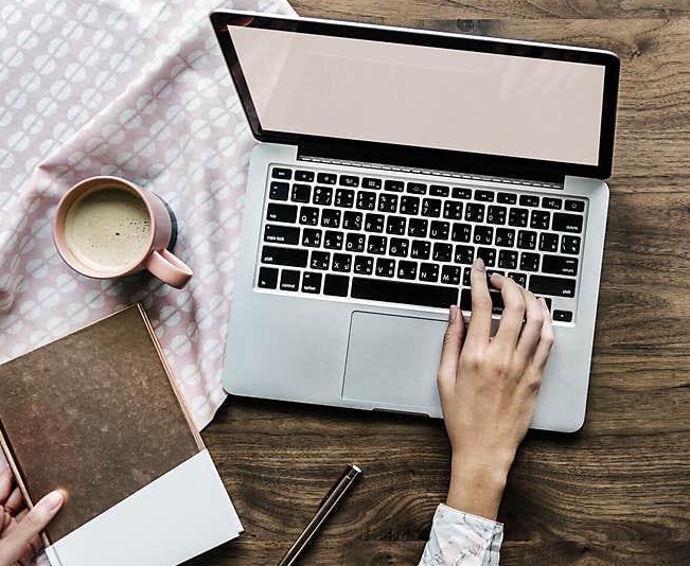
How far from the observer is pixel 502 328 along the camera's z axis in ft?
2.39

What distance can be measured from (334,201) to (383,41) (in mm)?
184

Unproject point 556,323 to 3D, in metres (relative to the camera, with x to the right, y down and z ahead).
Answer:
(0.20, 0.04, 0.75)

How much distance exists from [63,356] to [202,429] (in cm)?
16

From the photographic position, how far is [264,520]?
0.77m

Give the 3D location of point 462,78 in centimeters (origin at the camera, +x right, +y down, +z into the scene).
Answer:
(10, -17, 66)

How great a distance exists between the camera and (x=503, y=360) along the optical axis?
726 millimetres

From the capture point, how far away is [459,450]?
0.74m

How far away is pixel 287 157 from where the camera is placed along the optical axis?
0.76 m

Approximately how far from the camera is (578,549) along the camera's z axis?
767 mm

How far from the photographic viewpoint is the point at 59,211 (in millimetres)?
739

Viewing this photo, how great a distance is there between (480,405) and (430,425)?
65 mm

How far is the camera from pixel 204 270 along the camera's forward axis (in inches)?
31.2

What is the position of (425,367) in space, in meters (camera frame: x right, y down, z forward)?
(0.08, 0.08, 0.76)

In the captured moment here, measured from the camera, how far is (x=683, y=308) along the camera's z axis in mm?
781

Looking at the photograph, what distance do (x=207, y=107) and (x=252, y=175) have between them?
0.33ft

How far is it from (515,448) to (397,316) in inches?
6.7

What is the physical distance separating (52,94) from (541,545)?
0.68 m
